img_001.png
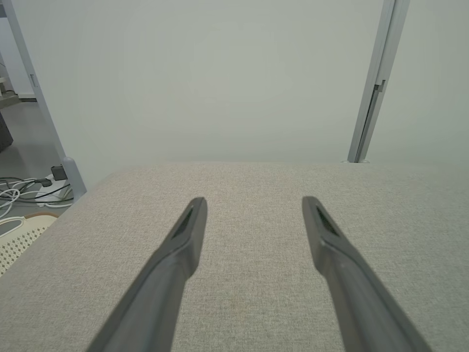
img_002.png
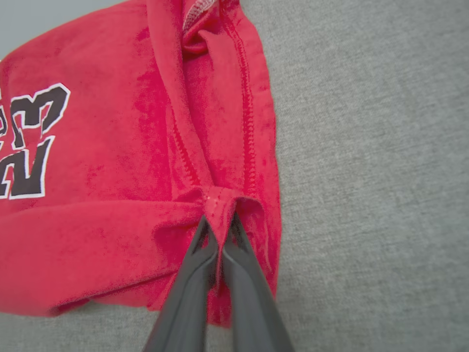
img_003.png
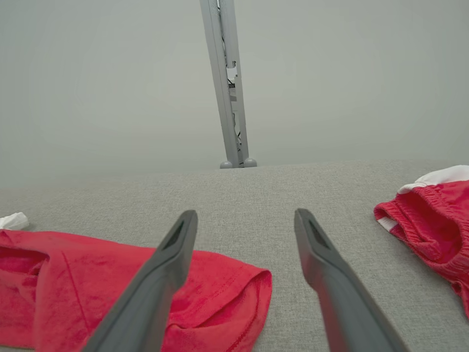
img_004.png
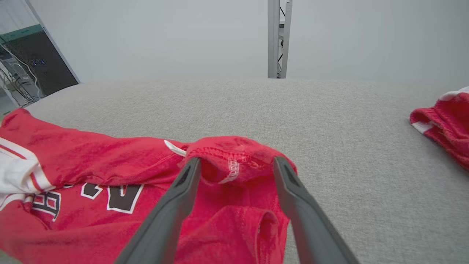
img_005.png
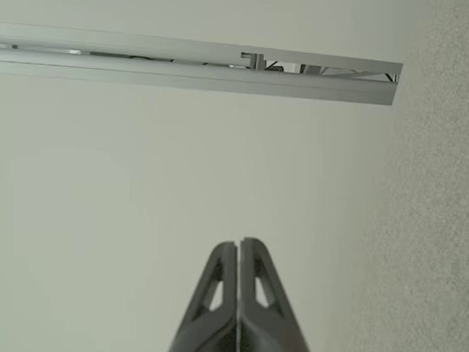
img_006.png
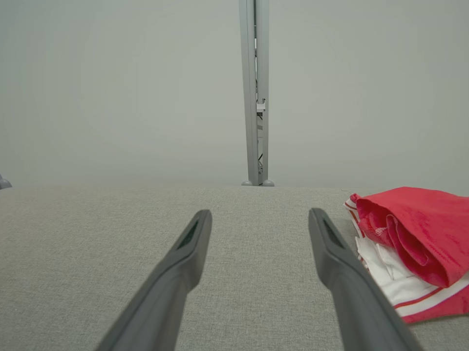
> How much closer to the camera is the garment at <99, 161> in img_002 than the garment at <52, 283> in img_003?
0.032 m
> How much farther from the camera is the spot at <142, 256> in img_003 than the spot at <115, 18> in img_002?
0.043 m
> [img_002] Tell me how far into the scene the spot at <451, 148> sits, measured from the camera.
0.098 m
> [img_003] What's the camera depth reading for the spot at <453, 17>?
0.517 m
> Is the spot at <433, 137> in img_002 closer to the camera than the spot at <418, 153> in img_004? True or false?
true
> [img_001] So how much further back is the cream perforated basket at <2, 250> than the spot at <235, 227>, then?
0.386 m
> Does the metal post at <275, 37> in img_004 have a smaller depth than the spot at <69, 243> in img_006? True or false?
false
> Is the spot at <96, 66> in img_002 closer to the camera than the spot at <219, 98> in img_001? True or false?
true
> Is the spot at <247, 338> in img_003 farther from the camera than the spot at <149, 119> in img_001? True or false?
false
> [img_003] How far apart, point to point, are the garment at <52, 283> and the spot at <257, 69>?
0.595 m
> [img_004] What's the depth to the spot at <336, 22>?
0.518 m
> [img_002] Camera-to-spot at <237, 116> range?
0.126 m
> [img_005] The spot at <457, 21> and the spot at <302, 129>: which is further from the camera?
the spot at <302, 129>
